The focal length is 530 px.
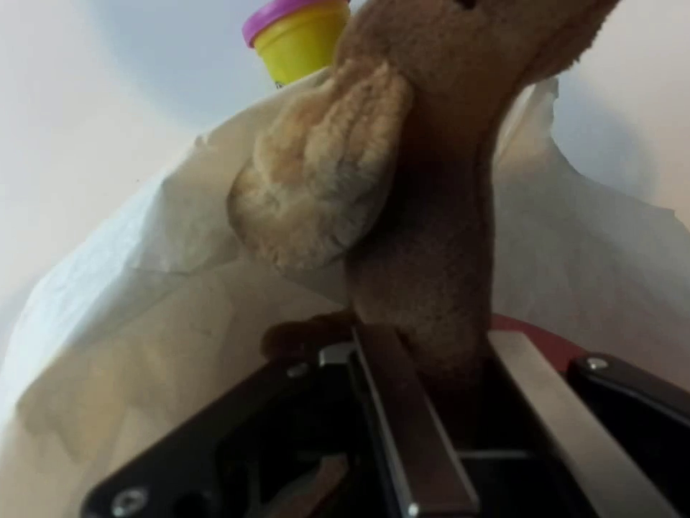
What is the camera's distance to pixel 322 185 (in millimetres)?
114

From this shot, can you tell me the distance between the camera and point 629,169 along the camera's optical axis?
269mm

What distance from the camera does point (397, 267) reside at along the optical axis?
12.6 cm

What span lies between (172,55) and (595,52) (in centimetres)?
20.8

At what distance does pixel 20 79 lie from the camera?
25.9 cm

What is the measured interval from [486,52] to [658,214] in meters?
0.203

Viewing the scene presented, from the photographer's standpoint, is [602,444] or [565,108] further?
[565,108]

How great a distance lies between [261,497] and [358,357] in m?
0.038

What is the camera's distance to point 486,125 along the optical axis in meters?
0.114

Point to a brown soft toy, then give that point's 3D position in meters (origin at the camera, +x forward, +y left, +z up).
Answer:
(429, 251), at (0.123, -0.019, 0.002)

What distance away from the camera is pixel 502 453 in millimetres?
96

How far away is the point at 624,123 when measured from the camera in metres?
0.268

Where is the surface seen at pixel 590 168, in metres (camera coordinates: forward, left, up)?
(0.269, -0.120, 0.044)

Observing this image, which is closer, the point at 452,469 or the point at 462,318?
the point at 452,469

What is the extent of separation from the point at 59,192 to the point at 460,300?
226 millimetres

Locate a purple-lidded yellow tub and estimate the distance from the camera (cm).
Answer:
[304, 42], 21.7 cm

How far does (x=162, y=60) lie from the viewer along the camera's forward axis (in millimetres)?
261

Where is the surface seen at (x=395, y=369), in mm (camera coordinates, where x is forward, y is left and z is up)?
(111, -10, -23)

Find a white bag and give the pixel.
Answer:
[182, 194]

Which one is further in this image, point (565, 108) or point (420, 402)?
point (565, 108)
